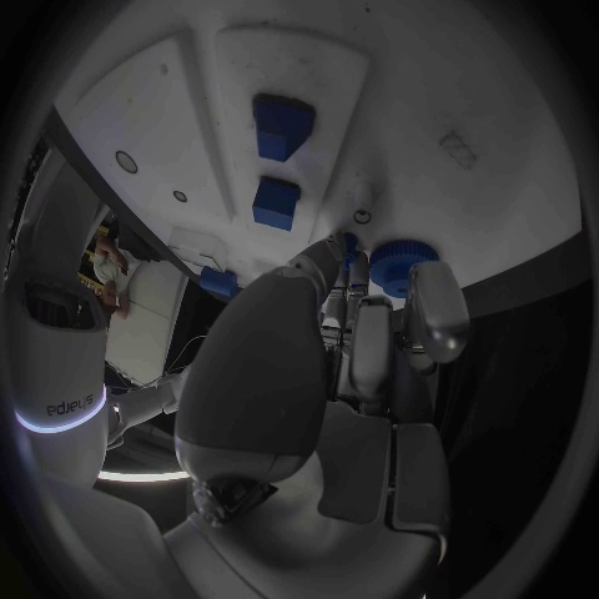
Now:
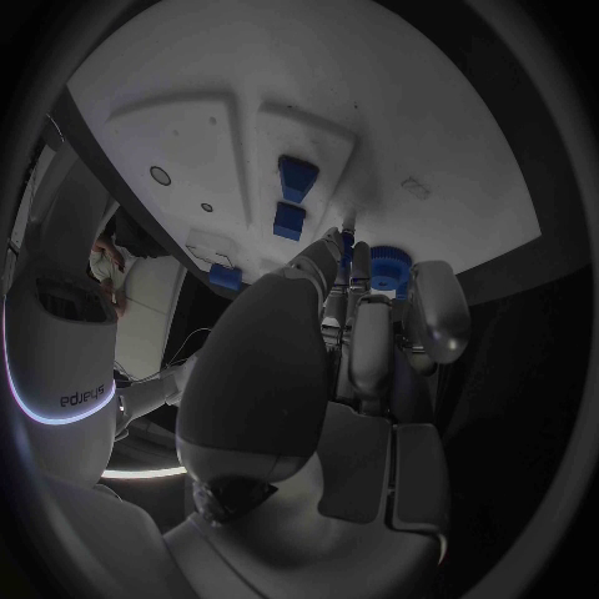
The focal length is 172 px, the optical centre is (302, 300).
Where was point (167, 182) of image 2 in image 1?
[135, 169]
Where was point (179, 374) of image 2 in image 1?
[176, 383]
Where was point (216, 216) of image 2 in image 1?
[192, 207]
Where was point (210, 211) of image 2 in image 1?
[184, 201]
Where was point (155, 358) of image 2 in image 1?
[159, 362]
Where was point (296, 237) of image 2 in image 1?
[287, 225]
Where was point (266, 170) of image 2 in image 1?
[238, 126]
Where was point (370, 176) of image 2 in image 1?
[393, 128]
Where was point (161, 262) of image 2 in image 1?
[165, 265]
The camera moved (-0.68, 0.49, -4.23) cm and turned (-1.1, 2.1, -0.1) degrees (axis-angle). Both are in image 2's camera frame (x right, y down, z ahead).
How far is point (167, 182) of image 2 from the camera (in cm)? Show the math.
Same point in image 1: (135, 169)
Lens distortion: too large to triangulate
Estimated depth: about 11.2 cm
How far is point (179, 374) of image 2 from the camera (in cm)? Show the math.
Same point in image 1: (176, 383)
Lens distortion: too large to triangulate
Estimated depth: about 51.5 cm
